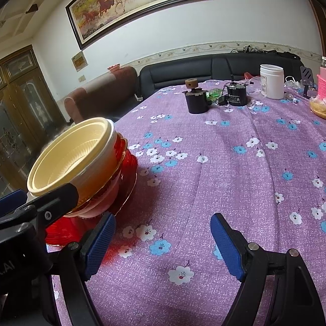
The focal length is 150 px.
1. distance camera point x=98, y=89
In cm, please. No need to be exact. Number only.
126
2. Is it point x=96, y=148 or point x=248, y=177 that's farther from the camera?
point x=248, y=177
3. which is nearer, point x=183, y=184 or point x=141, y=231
point x=141, y=231
